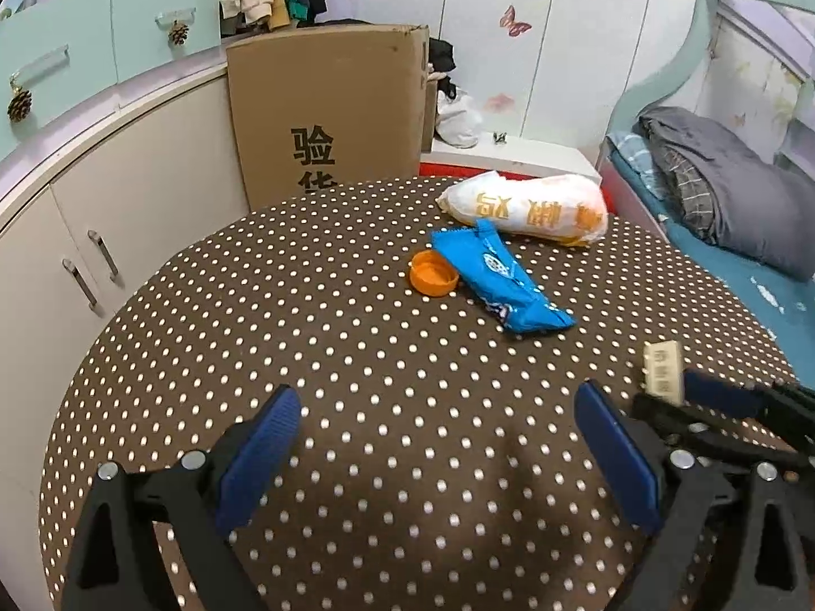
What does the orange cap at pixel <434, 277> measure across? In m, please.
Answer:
I'd say 0.031 meters.
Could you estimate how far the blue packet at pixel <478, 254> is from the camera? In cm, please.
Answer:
Looks like 21.9 centimeters.
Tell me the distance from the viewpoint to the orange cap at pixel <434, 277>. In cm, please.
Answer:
I'd say 21.0 centimeters.
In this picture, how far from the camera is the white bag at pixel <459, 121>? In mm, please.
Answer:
About 1122 millimeters.
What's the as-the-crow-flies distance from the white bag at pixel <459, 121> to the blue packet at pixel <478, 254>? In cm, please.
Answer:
About 106.7 centimeters, straight-line.
